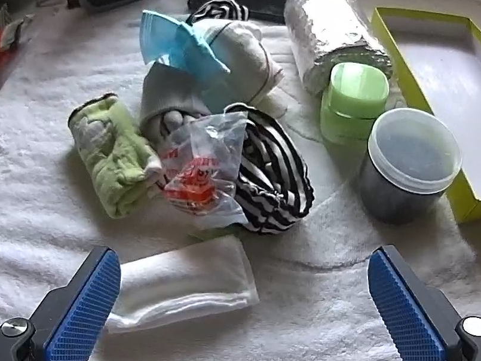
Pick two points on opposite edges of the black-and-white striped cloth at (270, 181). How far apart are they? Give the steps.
True span ≈ 9.3 cm
Edge pixels: (250, 106), (284, 230)
Span in the image = √((284 - 250)² + (230 - 106)²) = 129 px
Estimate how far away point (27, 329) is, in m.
0.069
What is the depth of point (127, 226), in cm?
26.2
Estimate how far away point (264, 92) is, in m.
0.311
